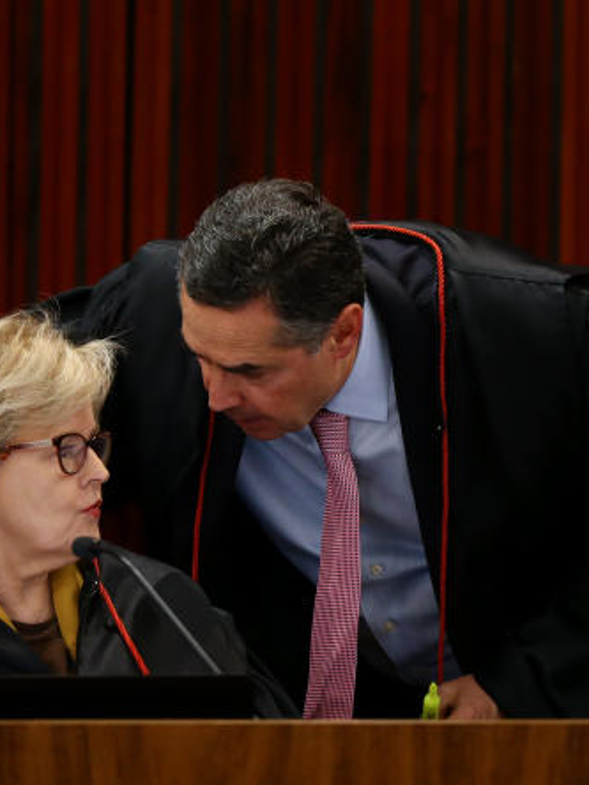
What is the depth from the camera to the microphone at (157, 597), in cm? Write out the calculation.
Opposite edges: (75, 540), (224, 673)
Physical size across the view ≈ 19.6 cm
Apparent size = √((224 - 75)² + (673 - 540)²) = 200 px
Focal length ≈ 5780 px
Depth = focal length · physical size / apparent size = 5780 · 19.6 / 200 = 566.4 cm
